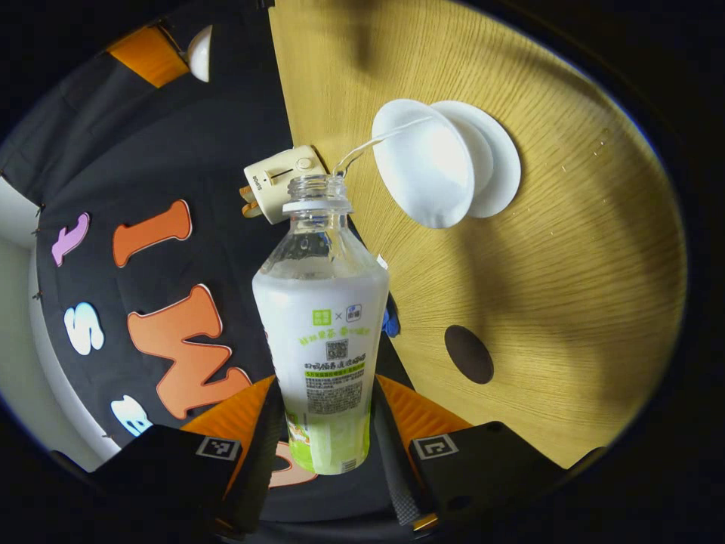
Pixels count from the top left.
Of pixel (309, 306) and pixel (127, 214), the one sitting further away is pixel (127, 214).
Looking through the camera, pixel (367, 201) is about 15.5 inches away.
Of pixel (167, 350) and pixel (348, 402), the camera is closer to pixel (348, 402).
